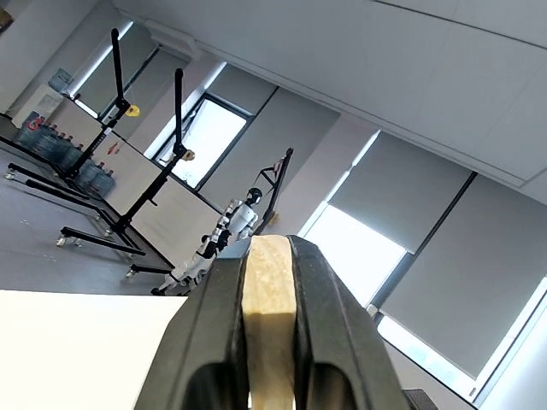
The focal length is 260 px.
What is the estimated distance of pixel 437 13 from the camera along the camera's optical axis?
147.7 cm

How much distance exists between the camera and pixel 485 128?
187.0 centimetres

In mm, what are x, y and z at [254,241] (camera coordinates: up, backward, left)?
(-6, -85, 6)

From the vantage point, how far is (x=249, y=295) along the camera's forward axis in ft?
0.209

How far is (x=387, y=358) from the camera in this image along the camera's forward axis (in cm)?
5.1

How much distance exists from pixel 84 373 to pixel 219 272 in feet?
1.357

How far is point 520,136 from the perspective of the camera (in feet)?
5.690

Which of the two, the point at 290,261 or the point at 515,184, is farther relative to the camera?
the point at 515,184

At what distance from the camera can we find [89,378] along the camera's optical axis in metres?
0.347

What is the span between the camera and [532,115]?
157.6 cm

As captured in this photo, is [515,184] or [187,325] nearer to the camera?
[187,325]

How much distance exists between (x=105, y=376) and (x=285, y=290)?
43.5 centimetres

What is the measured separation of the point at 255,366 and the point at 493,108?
233.0 centimetres

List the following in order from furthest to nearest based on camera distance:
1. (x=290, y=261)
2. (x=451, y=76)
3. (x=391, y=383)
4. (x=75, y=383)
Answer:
1. (x=451, y=76)
2. (x=75, y=383)
3. (x=290, y=261)
4. (x=391, y=383)

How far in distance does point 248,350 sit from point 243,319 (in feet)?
0.033

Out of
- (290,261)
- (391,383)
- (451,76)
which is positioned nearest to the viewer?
(391,383)

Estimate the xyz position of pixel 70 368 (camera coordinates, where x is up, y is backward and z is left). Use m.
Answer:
(-0.192, -0.342, 0.269)

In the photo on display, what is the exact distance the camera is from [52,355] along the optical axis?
1.112 feet

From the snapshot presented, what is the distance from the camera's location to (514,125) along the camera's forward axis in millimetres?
1700

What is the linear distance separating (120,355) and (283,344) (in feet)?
1.553

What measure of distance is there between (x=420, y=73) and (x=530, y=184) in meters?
1.234

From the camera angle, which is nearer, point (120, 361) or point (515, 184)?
point (120, 361)

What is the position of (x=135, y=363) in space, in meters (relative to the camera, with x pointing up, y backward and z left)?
(-0.229, -0.426, 0.226)
